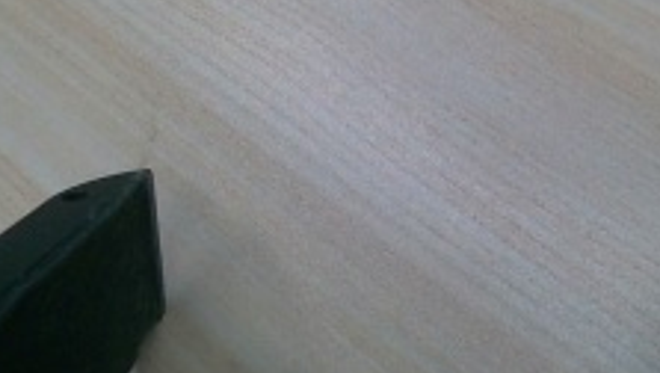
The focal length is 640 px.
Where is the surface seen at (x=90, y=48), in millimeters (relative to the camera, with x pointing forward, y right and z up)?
(124, -44, 26)

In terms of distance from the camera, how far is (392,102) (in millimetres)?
113

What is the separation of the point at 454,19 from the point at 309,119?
34mm

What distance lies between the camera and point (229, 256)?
10.5 cm

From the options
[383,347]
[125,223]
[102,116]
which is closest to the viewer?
[125,223]

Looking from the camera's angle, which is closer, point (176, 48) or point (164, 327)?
point (164, 327)

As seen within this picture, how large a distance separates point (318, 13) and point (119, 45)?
3.7 centimetres

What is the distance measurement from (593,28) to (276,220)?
6.8 cm

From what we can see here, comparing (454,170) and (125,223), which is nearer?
(125,223)

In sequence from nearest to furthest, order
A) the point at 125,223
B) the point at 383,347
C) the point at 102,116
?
the point at 125,223, the point at 383,347, the point at 102,116

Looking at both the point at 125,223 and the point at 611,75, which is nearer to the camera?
the point at 125,223

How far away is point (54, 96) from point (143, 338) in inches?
2.01

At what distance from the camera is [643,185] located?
10.2 cm

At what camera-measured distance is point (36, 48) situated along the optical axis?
125 mm

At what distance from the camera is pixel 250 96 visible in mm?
116

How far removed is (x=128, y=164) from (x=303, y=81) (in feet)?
0.11

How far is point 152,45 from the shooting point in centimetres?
12.3

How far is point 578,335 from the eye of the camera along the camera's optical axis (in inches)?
3.69

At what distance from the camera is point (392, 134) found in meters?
0.11

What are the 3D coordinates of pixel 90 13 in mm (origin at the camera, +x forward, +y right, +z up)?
(127, -46, 33)

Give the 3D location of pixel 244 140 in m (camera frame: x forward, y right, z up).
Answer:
(0.113, -0.014, 0.008)

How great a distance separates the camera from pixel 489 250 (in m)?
0.10
